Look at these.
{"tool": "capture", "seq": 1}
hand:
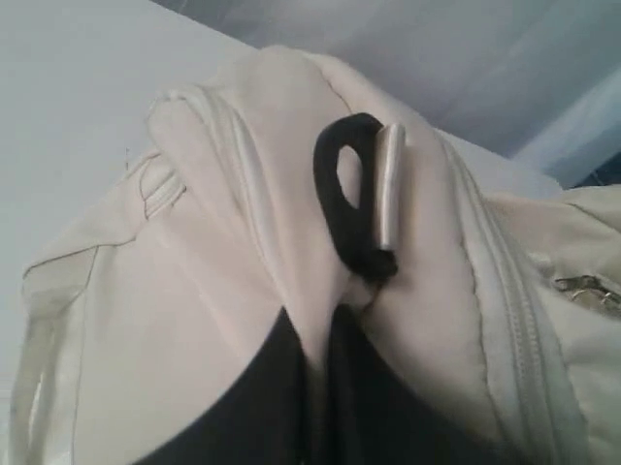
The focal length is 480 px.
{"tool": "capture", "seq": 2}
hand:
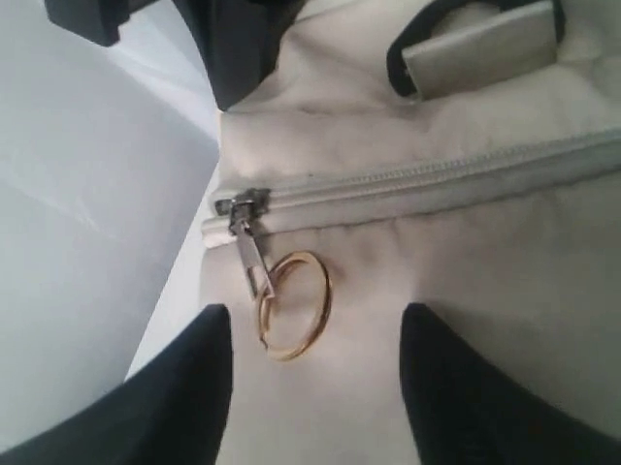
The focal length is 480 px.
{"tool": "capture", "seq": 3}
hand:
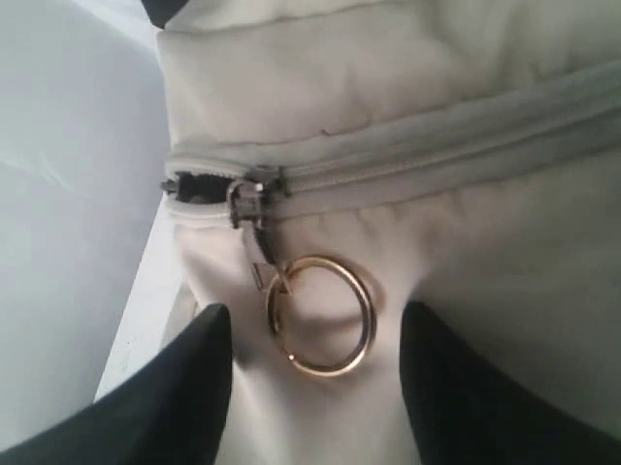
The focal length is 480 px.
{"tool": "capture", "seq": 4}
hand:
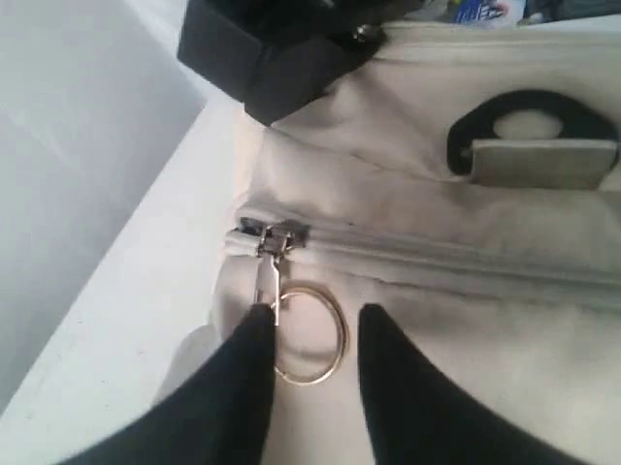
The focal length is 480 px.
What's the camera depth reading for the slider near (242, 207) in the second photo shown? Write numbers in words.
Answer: six inches
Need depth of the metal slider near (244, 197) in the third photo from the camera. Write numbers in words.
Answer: five inches
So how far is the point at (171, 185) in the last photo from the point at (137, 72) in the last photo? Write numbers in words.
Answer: eight inches
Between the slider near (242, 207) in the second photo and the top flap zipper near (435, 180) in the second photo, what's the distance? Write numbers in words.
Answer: two inches
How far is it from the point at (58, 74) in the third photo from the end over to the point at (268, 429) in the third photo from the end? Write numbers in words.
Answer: twenty-four inches
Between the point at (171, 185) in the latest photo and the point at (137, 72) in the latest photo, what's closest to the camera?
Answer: the point at (171, 185) in the latest photo
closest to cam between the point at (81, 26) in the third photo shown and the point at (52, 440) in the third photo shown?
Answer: the point at (52, 440) in the third photo shown
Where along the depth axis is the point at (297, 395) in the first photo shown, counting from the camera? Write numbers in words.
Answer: three inches
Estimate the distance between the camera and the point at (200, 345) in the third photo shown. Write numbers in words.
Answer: four inches
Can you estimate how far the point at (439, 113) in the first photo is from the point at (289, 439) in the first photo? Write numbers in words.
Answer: thirty-two inches
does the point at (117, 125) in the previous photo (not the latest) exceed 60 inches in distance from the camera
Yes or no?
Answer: no
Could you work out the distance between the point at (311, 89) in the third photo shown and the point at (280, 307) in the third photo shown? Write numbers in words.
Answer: two inches
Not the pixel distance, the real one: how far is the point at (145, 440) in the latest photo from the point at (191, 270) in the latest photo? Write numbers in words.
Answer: seventeen inches
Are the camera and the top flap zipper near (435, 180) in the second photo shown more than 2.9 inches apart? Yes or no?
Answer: yes
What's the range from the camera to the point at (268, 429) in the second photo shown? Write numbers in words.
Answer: five inches
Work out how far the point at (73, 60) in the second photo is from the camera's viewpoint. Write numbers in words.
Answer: twenty-five inches
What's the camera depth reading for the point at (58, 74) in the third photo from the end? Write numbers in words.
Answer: twenty-four inches
